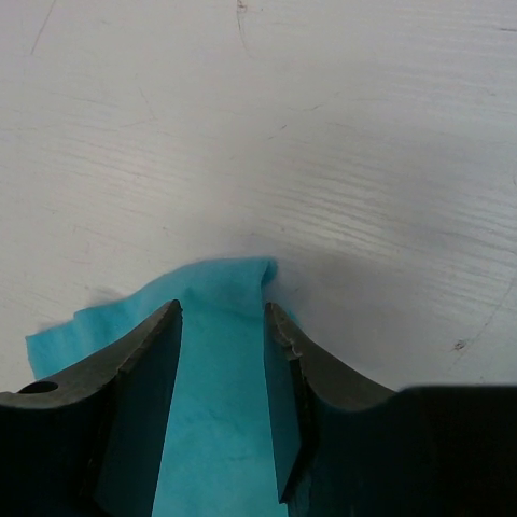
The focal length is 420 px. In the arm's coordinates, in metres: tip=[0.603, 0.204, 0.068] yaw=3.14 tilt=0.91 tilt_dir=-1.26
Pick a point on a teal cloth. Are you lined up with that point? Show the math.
Teal cloth: pixel (215, 467)
Where the gripper would land if it went straight down: (257, 299)
Gap right in the image: about -0.023 m
Gap up in the image: about -0.084 m
Image right, in the arm's axes = (cos(yaw), sin(yaw)) = (cos(3.14), sin(3.14)) = (-1.000, 0.002)
Image up, in the arm's axes = (-sin(yaw), cos(yaw)) = (-0.002, -1.000)
Move = gap right * image right + gap up * image up = -0.023 * (-1.000, 0.002) + (-0.084) * (-0.002, -1.000) = (0.023, 0.084) m
New position = tip + move = (0.603, 0.204) + (0.023, 0.084) = (0.626, 0.288) m
Distance to move = sqrt(0.023^2 + 0.084^2) = 0.087 m
Lined up (within 0.02 m)? 0.087 >= 0.02, so no
